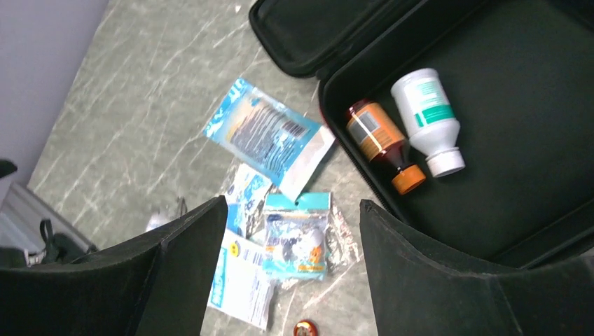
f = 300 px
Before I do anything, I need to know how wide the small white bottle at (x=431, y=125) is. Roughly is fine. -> 4 cm
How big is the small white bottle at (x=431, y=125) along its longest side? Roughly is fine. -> 10 cm
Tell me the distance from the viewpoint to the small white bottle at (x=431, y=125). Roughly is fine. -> 28 cm
